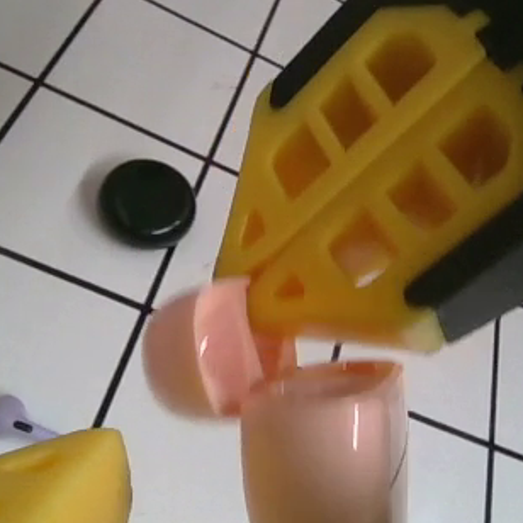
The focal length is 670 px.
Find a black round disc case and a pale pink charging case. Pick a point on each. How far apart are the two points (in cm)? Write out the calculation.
Black round disc case: pixel (145, 197), depth: about 33.1 cm
Pale pink charging case: pixel (325, 425), depth: about 8.5 cm
Offset across the image: about 9.7 cm
Depth offset = 33.1 - 8.5 = 24.6 cm
Total distance = sqrt(offset across the image^2 + depth offset^2) = sqrt(9.7^2 + 24.6^2) = 26.4 cm
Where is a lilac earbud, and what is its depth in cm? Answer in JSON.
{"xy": [0, 413], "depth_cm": 26.8}
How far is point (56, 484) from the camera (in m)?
0.074
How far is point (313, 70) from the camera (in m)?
0.118
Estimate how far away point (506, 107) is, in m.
0.100
